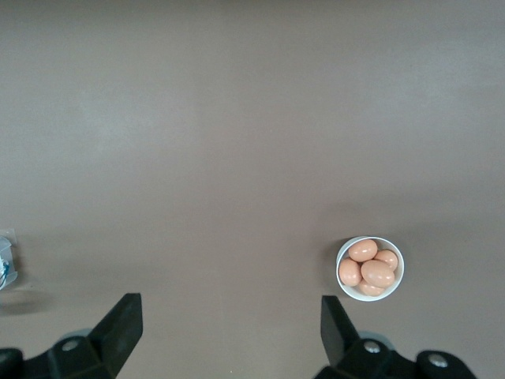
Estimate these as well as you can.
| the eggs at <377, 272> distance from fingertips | 0.412 meters |
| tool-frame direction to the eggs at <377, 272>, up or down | down |
